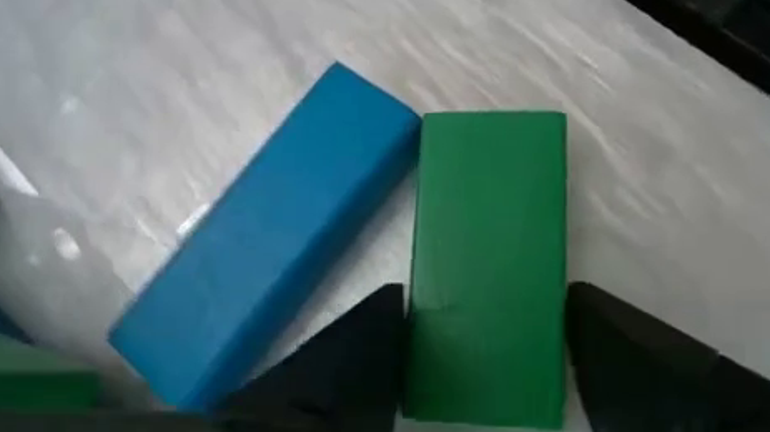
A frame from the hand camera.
- Roughly how long would you say the plain green block located at <491, 205> is? In m, please. Just the number.
= 0.05
- If you measured the solid blue cube block located at <207, 318> with a tape, what would you get along its longest side? In m, please. Just the number.
= 0.07
- Set the gripper width for the plain green block located at <491, 205>: how wide is it? In m, please. Just the number.
= 0.03
- what is distance of the plain green block located at <491, 205> to the camera
In m, please. Just the number.
= 0.10
